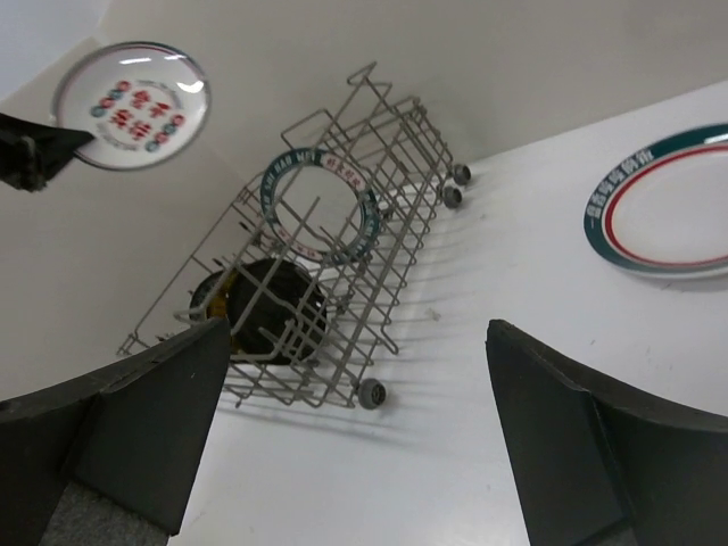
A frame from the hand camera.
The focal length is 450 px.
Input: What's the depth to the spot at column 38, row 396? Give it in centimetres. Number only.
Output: 8.3
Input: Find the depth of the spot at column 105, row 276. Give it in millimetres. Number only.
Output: 798
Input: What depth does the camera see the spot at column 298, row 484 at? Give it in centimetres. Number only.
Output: 52.4
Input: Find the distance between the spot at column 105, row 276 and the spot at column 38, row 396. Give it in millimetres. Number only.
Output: 830
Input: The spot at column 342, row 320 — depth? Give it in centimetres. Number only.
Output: 64.7
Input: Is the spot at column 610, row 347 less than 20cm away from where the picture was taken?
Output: no
